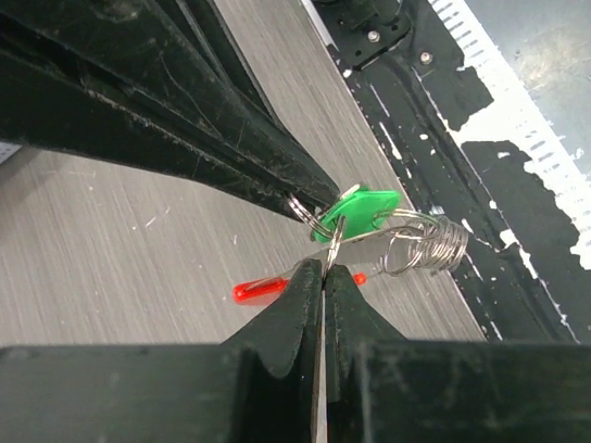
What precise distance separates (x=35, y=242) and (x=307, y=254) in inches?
15.02

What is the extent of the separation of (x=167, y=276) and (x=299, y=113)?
227 mm

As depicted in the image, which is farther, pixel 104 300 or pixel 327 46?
pixel 104 300

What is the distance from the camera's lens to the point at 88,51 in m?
0.086

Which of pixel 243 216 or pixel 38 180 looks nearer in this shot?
pixel 243 216

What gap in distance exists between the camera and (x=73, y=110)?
93 mm

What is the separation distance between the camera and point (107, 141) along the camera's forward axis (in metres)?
0.100

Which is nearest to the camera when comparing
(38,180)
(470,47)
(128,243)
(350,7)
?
(470,47)

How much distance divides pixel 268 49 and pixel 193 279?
25.6 centimetres

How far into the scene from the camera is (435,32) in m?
0.416

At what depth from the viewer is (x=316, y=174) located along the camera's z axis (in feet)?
0.428

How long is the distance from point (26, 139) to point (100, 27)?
1.02 inches

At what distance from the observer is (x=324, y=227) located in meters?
0.141

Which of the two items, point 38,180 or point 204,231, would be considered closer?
point 204,231

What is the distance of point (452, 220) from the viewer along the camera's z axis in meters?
0.396

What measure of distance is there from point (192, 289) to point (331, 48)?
0.287 metres

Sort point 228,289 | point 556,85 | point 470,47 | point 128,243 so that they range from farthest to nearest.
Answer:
point 128,243 → point 228,289 → point 470,47 → point 556,85

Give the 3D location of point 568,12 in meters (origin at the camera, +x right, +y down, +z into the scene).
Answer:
(0.226, -0.173, 0.368)

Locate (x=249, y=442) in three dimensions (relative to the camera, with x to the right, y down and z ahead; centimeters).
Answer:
(-0.4, 2.0, 4.3)

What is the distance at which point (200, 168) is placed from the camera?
11.3 cm

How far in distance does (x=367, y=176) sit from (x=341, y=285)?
324mm

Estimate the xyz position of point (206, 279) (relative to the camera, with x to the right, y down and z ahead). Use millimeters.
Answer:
(-92, 61, 501)

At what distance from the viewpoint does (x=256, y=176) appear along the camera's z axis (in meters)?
0.120
